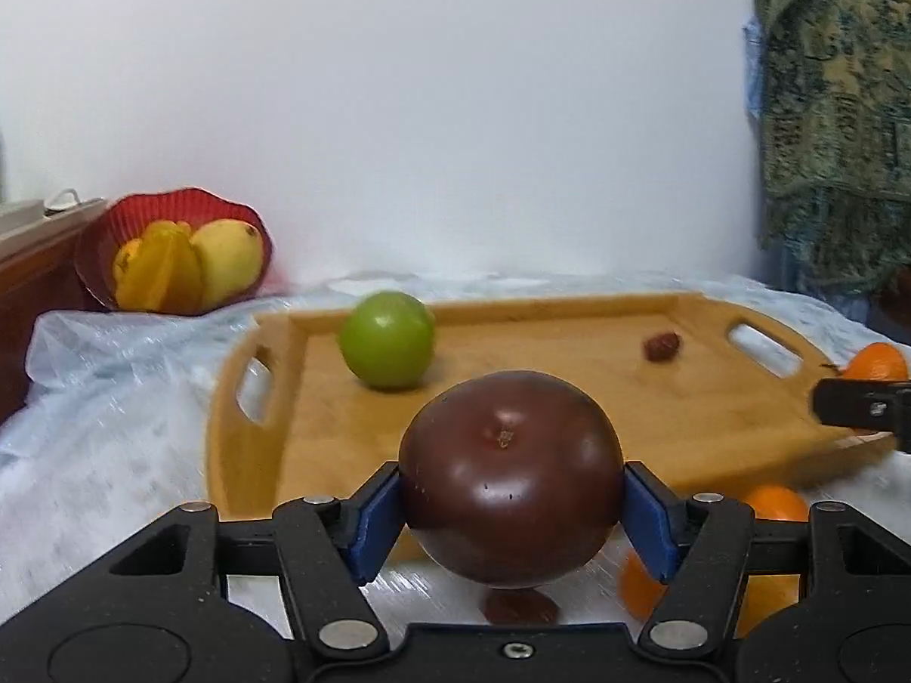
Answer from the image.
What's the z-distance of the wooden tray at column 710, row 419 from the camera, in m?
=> 0.317 m
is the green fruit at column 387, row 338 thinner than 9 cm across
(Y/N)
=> Y
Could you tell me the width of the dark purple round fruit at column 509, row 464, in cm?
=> 5.5 cm
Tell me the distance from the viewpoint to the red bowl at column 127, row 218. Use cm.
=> 52.3 cm
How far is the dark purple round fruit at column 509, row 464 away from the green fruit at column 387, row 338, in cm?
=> 21.0 cm
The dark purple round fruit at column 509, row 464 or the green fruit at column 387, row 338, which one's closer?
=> the dark purple round fruit
